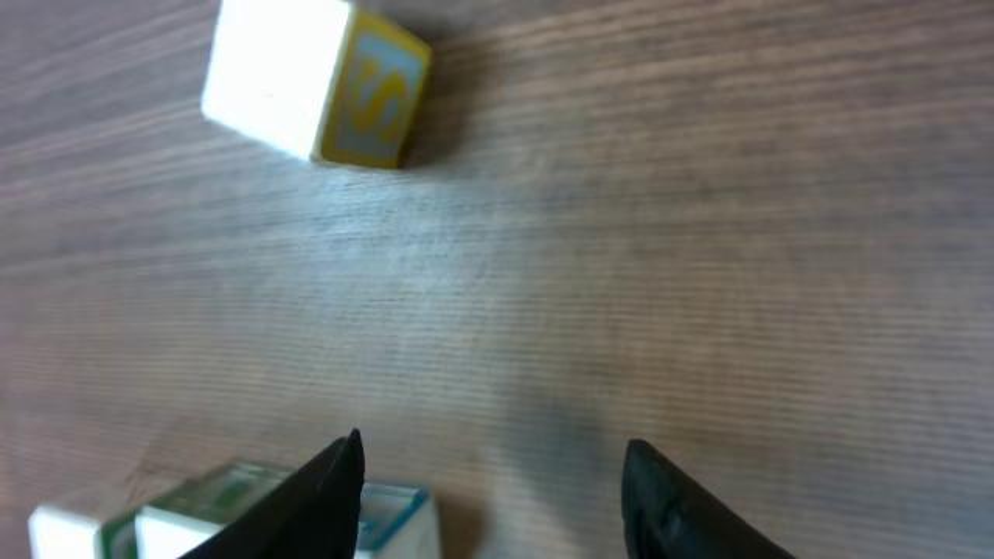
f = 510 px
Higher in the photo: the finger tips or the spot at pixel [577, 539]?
The finger tips.

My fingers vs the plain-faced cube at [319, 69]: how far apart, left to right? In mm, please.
Left: 32 mm.

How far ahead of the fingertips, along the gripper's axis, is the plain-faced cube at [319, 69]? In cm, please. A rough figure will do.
~3 cm.

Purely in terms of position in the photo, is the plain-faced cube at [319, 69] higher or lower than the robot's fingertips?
Higher.

